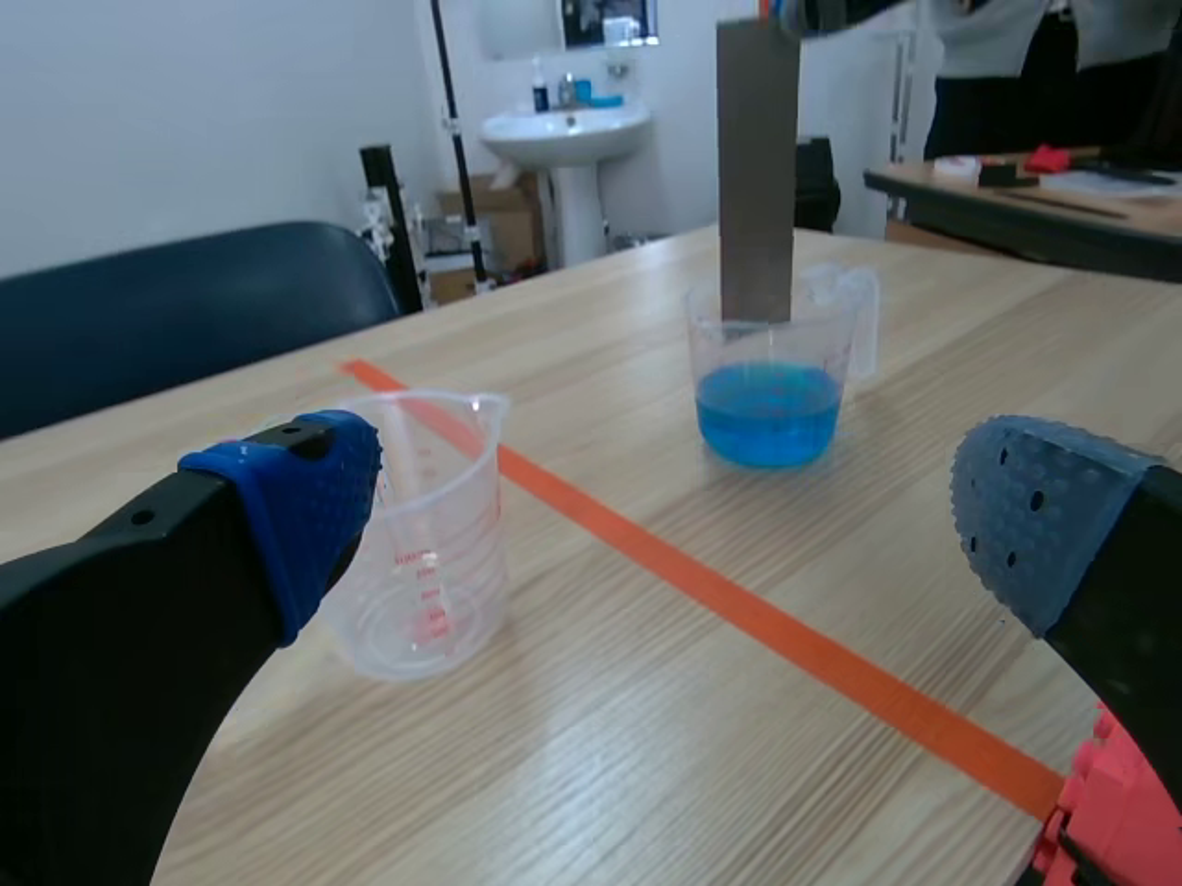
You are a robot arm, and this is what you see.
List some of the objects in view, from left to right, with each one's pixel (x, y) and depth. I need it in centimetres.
dark blue chair: [117, 329], 66.3 cm
clear plastic measuring cup: [423, 589], 24.8 cm
cardboard box: [453, 279], 228.8 cm
cardboard box: [514, 215], 249.2 cm
white pedestal sink: [567, 144], 226.8 cm
grey metal strip: [758, 63], 32.2 cm
measuring cup with blue liquid: [769, 394], 36.2 cm
orange tape strip: [1011, 774], 22.4 cm
red plastic part: [1048, 159], 99.5 cm
red plastic part: [1114, 807], 18.4 cm

